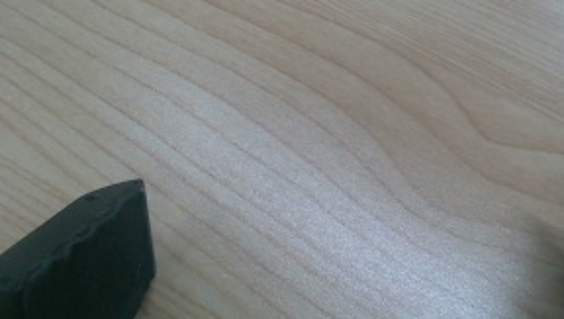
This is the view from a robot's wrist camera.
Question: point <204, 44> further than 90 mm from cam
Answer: yes

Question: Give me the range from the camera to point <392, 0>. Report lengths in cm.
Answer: 13.3 cm

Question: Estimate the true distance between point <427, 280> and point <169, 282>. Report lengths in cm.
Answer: 5.8 cm

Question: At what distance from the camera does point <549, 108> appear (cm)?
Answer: 11.0 cm

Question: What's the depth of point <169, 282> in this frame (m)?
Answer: 0.098 m

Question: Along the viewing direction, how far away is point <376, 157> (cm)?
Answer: 10.8 cm

